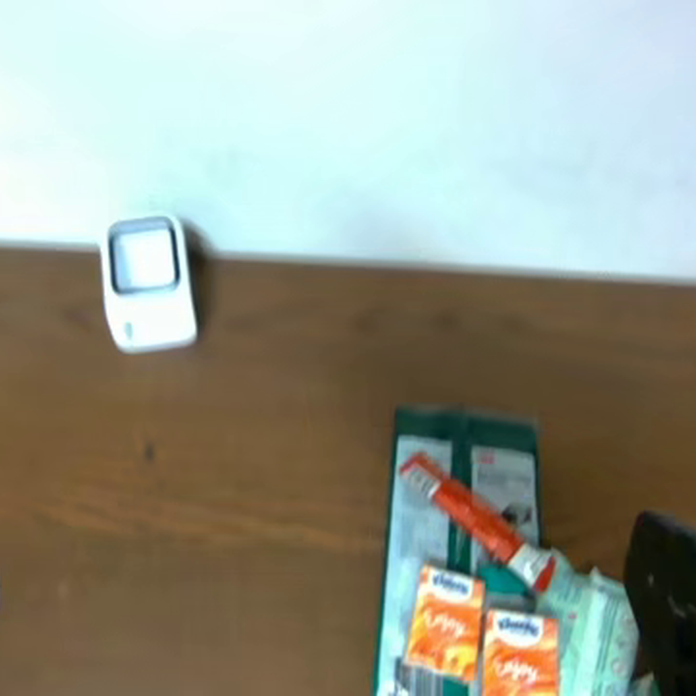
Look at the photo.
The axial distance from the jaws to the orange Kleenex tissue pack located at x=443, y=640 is 26.3 cm.
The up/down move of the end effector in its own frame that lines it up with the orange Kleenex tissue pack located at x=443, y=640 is 32.5 cm down.
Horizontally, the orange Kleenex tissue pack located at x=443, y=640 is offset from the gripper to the right.
